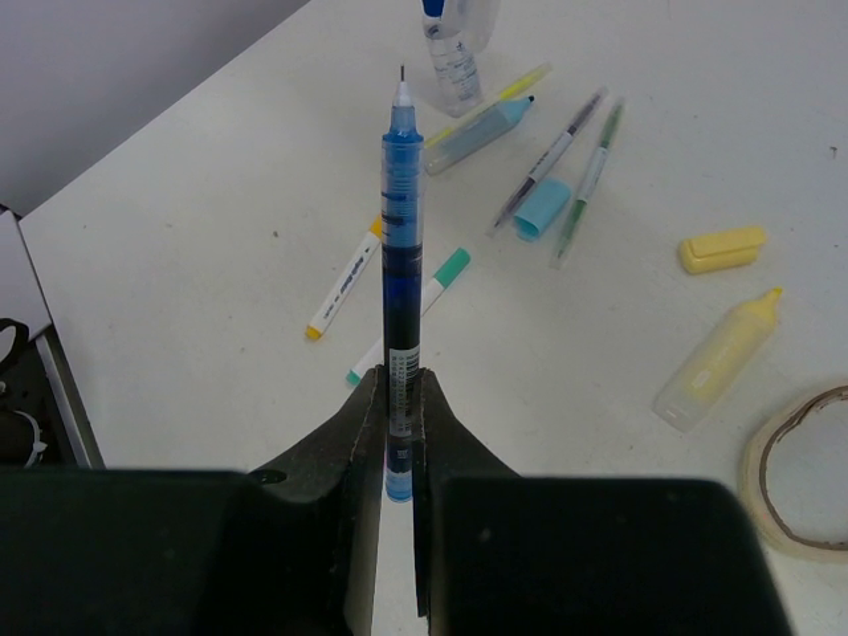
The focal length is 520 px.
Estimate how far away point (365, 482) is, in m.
0.102
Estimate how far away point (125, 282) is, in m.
0.465
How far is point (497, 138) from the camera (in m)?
0.416
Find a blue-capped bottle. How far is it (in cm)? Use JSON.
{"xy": [455, 65], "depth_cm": 39.3}
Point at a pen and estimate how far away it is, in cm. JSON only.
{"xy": [558, 149], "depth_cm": 38.7}
